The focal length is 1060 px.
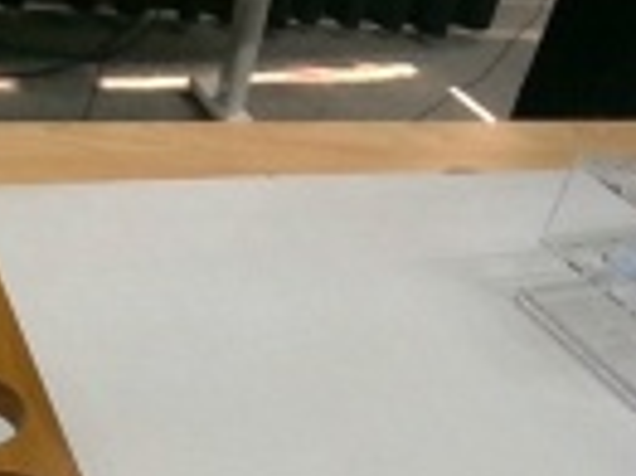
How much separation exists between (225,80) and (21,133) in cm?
150.2

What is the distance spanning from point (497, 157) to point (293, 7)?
198.4 centimetres

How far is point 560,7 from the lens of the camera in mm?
1670

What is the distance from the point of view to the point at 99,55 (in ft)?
7.163

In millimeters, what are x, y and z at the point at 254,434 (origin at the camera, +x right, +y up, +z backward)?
(-22, -66, -350)

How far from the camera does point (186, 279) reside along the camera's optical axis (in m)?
0.420

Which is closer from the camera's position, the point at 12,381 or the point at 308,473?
the point at 12,381

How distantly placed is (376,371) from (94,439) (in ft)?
0.388

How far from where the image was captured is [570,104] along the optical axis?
1.729 meters

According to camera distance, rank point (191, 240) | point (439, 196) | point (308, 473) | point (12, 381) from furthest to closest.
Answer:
point (439, 196)
point (191, 240)
point (308, 473)
point (12, 381)

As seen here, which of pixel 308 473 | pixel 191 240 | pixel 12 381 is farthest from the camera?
pixel 191 240

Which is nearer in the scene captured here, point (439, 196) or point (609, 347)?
point (609, 347)

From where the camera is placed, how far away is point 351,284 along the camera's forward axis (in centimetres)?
45.1

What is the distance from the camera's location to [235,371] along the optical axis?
1.234ft

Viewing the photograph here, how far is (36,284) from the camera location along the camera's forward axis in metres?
0.391

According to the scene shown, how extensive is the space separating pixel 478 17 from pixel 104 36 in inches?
41.76

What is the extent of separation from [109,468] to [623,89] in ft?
4.896

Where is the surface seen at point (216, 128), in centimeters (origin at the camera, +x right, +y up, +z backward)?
(-5.9, 6.1, -59.9)

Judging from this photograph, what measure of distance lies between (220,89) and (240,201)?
5.199 feet

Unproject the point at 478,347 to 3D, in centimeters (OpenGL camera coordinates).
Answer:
(6.4, -4.5, -43.4)

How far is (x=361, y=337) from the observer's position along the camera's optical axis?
1.366ft

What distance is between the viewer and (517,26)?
3044 mm
